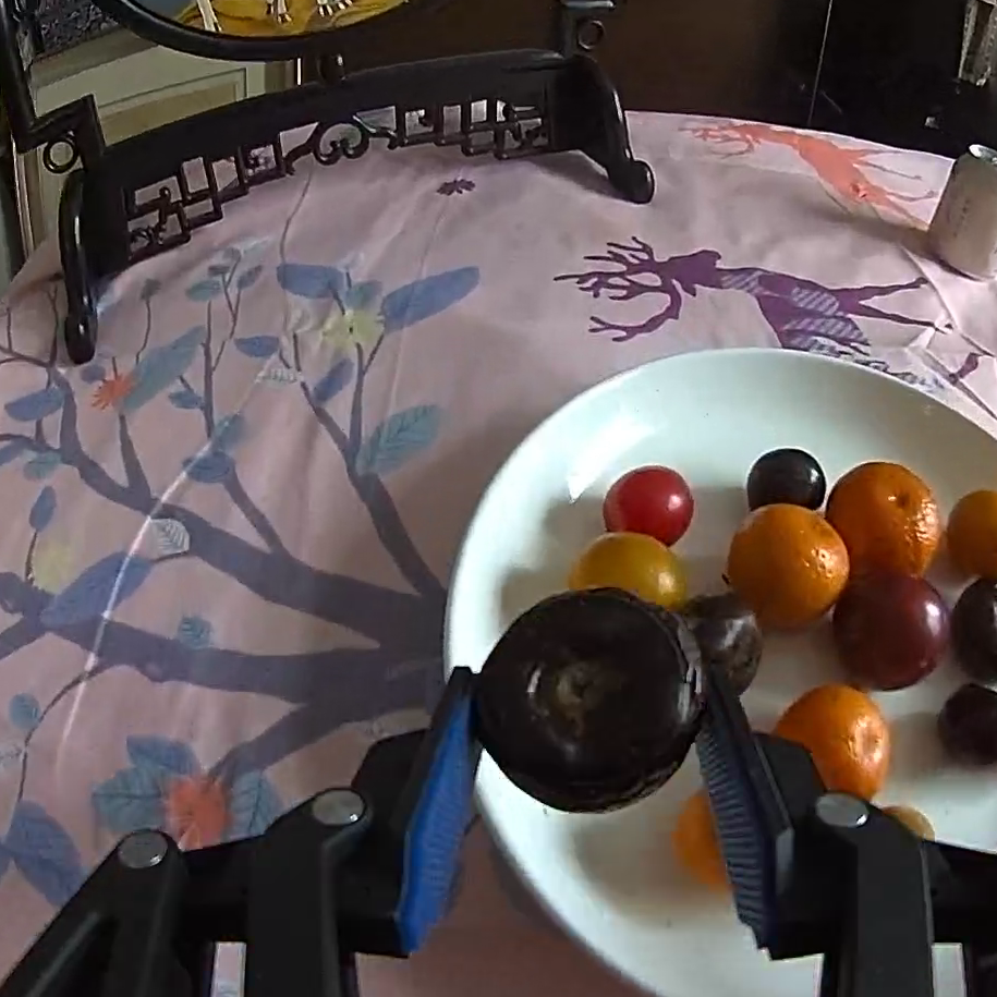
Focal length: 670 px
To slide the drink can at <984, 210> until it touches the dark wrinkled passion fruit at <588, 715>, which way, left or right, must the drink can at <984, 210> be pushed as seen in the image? Left
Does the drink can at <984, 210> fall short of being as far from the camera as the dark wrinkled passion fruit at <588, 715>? No
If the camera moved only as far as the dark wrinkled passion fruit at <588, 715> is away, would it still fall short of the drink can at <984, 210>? Yes
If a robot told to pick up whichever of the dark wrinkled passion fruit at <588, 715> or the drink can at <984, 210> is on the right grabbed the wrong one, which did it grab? The dark wrinkled passion fruit
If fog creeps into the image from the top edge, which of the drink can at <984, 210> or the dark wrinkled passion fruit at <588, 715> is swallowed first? The drink can
